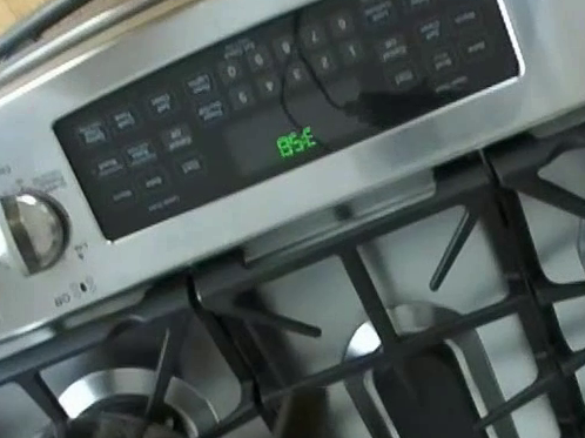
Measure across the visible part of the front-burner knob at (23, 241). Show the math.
Physical size ~ 5.0 cm
Opposite edges: (16, 194), (29, 273)
Size in pixels = sqrt((29 - 16)**2 + (273 - 194)**2) = 80 px
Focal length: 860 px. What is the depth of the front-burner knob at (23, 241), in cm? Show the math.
Depth = focal length * physical size / size in pixels = 860 * 5.0 / 80 = 53.8 cm
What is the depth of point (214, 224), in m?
0.577
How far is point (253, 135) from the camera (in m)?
0.560
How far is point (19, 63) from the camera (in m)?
0.582
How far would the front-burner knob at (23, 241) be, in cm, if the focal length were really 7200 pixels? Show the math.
Depth = focal length * physical size / size in pixels = 7200 * 5.0 / 80 = 450.0 cm
